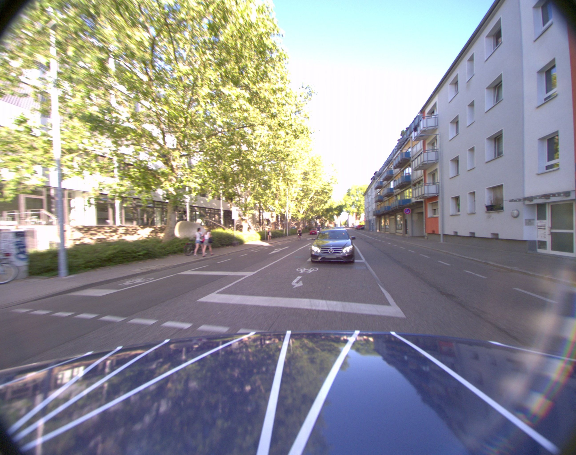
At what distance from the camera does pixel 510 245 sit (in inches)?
394

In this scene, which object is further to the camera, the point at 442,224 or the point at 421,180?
the point at 421,180

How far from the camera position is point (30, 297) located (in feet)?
18.2

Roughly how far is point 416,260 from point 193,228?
14160 mm

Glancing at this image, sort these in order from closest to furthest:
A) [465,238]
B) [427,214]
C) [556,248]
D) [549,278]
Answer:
[549,278] → [556,248] → [465,238] → [427,214]

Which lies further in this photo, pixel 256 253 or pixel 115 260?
pixel 256 253

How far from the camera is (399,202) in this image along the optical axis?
24009 millimetres

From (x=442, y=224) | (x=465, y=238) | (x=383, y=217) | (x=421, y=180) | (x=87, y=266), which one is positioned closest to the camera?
(x=87, y=266)

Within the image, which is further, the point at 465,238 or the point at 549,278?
the point at 465,238

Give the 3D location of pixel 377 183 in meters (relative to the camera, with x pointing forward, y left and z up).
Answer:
(40.48, -17.61, 9.29)

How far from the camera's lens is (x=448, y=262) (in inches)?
354

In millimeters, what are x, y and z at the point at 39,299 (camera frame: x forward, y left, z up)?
(5462, 6749, -1869)

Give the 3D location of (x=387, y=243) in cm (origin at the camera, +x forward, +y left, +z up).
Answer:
(1881, -910, -128)

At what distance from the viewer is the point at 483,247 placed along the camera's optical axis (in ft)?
39.0

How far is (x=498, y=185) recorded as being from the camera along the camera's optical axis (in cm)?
1036

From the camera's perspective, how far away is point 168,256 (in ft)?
37.9

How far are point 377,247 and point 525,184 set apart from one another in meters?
8.59

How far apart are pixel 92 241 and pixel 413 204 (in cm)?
2716

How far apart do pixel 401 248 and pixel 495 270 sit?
7.10 metres

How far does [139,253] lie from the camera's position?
32.3 ft

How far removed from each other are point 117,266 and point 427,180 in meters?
23.8

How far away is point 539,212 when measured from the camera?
8.81 meters

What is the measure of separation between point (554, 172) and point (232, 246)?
61.4ft
